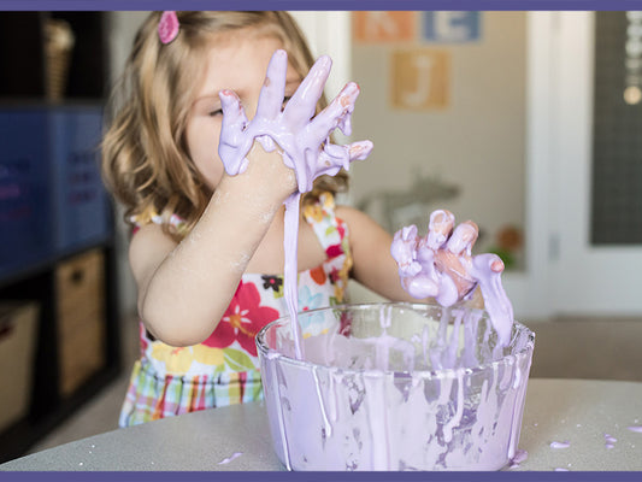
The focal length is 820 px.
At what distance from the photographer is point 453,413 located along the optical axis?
0.62m

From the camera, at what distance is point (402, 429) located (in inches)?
24.1

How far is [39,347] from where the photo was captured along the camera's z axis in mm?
2329

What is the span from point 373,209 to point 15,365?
179 cm

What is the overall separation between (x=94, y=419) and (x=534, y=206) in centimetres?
199

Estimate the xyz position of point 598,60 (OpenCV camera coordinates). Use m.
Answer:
(1.14, -0.74, 3.38)

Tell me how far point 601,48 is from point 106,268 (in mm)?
2156

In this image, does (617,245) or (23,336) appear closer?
(23,336)

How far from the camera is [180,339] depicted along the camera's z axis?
0.78m

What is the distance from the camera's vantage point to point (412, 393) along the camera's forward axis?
1.97 feet

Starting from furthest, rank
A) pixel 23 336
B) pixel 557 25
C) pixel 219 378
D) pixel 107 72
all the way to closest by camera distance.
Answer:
1. pixel 557 25
2. pixel 107 72
3. pixel 23 336
4. pixel 219 378

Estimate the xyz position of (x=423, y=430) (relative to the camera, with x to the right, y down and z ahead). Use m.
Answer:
(0.08, 0.14, 0.61)

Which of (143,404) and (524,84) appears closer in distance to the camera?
(143,404)

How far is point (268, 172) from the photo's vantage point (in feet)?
2.13

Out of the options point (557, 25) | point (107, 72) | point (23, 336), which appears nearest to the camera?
point (23, 336)

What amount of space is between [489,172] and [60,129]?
6.24 feet

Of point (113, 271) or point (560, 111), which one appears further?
point (560, 111)

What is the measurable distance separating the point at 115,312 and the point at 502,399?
2.27 metres

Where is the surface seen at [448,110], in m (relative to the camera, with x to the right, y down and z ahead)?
(0.55, -0.56, 3.53)

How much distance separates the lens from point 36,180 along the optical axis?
2225mm

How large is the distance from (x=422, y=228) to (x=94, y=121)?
1.50m

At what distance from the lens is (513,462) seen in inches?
26.7

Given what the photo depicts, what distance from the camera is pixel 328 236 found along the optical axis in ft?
3.92
